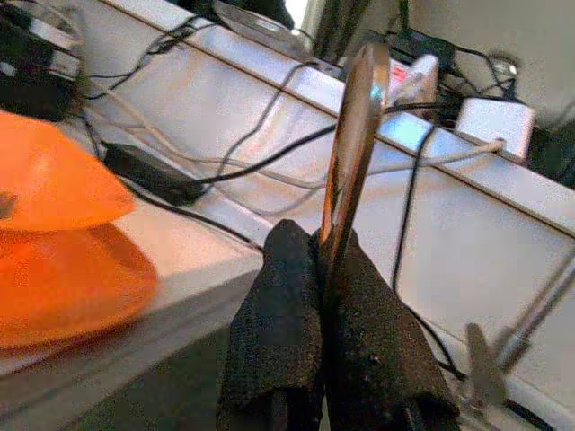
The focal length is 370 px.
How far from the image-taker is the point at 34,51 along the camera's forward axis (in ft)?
1.642

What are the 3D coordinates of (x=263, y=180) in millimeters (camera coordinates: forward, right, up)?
(488, -30, 40)

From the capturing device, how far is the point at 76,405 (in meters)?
0.176

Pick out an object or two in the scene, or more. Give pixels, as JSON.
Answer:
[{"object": "thin metal utensil", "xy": [354, 136]}]

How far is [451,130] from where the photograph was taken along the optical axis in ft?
1.311

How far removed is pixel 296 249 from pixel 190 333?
0.727ft

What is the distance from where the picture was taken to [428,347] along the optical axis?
0.203 ft

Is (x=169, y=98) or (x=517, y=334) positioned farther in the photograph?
(x=169, y=98)

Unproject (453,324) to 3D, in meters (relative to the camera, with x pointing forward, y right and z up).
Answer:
(0.420, 0.197, -0.134)

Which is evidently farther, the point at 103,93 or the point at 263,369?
the point at 103,93

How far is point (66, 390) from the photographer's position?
7.04 inches

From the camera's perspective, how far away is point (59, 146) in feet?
1.012

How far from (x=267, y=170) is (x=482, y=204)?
252mm

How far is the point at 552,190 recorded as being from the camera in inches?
14.36

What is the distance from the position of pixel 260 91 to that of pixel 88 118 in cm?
28.7

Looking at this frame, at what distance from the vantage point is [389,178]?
430mm

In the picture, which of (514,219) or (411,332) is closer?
(411,332)

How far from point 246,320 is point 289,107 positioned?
0.442m
